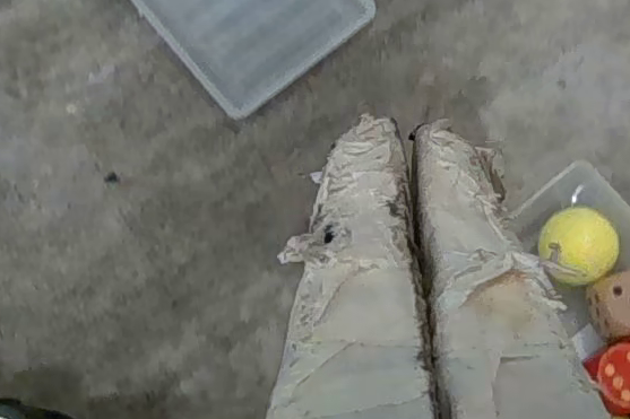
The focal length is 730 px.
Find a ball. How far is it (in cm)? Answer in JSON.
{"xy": [579, 245], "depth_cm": 59.5}
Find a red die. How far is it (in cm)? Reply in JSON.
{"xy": [624, 372], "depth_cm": 57.0}
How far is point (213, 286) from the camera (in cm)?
66.8
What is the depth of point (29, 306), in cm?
67.5
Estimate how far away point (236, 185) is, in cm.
69.3
